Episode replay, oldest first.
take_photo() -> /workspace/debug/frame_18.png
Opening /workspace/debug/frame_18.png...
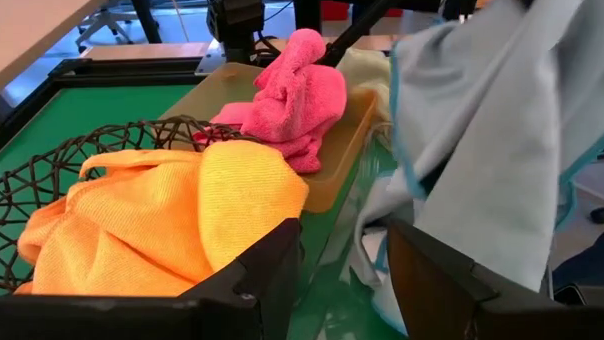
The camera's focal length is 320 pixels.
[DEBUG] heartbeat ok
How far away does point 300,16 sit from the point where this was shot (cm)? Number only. 88
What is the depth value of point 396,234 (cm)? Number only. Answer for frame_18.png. 9
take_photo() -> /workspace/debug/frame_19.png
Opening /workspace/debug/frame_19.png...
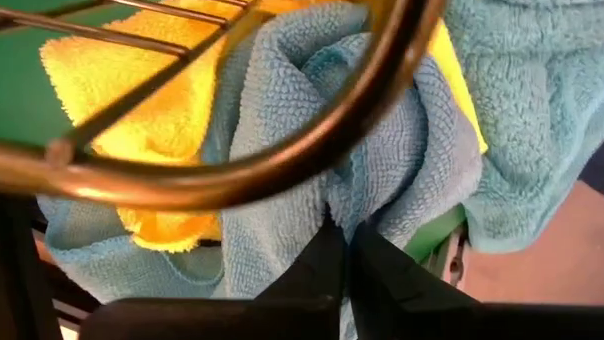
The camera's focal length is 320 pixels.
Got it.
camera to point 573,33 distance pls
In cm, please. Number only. 13
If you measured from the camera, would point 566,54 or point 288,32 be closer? point 288,32
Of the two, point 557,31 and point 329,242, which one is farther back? point 557,31
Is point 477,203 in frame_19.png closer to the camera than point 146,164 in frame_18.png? Yes.
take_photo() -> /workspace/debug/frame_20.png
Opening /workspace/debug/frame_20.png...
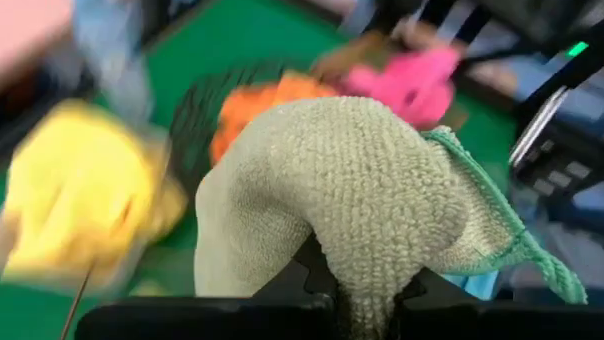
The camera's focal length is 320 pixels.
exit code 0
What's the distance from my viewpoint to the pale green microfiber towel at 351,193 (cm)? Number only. 8
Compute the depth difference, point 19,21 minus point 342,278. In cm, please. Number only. 49
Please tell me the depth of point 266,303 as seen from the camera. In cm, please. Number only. 3
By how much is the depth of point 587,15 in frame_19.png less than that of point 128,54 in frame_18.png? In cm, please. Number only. 56
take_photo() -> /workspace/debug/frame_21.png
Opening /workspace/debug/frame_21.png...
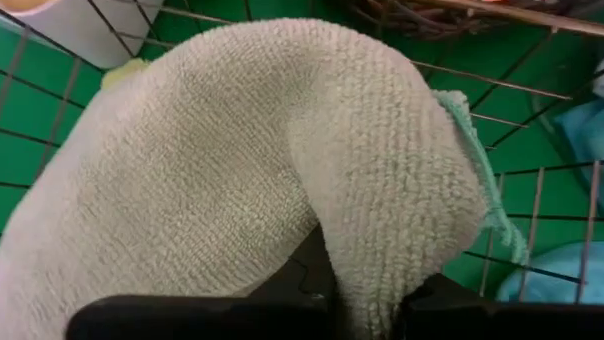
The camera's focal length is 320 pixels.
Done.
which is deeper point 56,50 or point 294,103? point 56,50
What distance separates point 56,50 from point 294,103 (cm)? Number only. 25
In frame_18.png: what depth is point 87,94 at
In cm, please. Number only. 61
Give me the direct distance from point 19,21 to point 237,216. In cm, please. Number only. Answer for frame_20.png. 71
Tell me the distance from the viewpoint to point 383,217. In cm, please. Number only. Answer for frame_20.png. 7
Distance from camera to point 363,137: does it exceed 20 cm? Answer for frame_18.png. Yes.
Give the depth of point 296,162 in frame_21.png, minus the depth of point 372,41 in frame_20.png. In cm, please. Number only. -61
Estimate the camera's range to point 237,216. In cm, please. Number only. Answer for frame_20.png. 11
